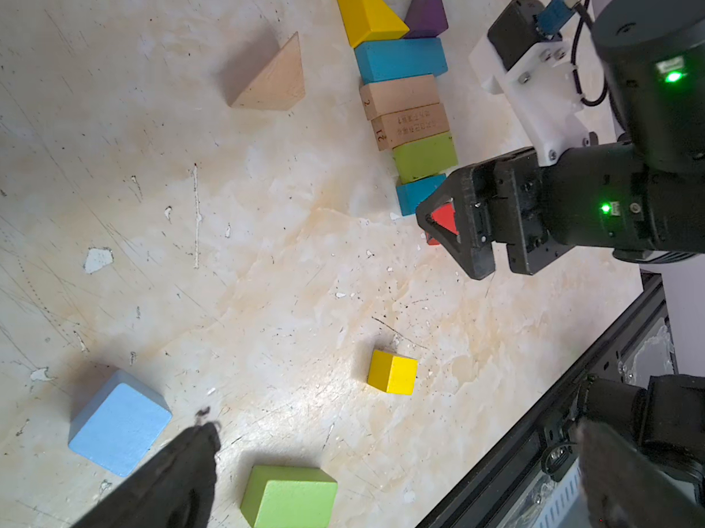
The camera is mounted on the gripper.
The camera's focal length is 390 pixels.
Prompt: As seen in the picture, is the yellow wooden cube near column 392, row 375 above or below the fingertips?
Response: The yellow wooden cube near column 392, row 375 appears above the fingertips in the picture.

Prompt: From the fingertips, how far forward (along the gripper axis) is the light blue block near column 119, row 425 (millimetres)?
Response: It's 58mm.

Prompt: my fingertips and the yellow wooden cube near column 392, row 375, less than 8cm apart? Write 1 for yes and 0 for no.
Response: 0

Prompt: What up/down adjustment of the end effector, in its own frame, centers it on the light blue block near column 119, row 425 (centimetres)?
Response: For the arm to point straight at the light blue block near column 119, row 425, its up/down shift in the gripper's own frame is 6.8cm down.

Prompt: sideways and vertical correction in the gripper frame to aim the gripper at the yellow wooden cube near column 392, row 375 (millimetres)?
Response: It's 2mm right and 127mm down in the gripper's frame.

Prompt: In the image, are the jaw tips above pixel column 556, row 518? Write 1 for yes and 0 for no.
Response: 1.

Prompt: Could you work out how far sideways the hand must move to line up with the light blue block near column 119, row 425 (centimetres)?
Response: Estimate: 12.5cm left.

